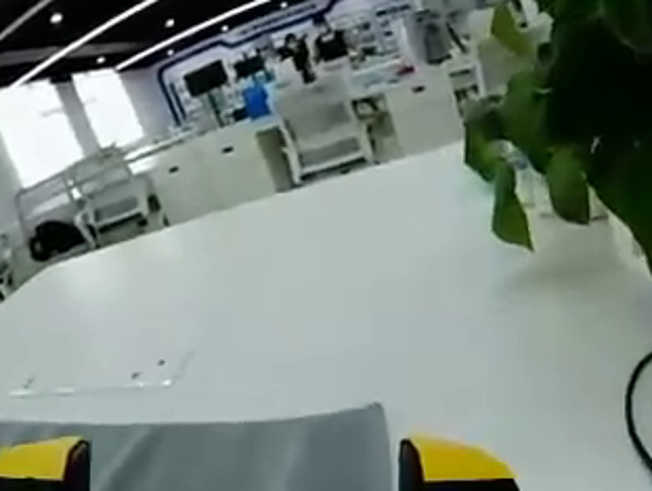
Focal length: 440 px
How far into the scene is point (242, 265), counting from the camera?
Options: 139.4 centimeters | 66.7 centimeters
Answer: 66.7 centimeters
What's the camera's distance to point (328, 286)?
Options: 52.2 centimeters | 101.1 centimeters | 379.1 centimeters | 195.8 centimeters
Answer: 52.2 centimeters
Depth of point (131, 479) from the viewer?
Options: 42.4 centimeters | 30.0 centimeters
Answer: 30.0 centimeters
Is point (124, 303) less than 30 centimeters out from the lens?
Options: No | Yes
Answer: No
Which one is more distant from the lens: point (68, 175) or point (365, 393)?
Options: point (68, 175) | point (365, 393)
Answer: point (68, 175)
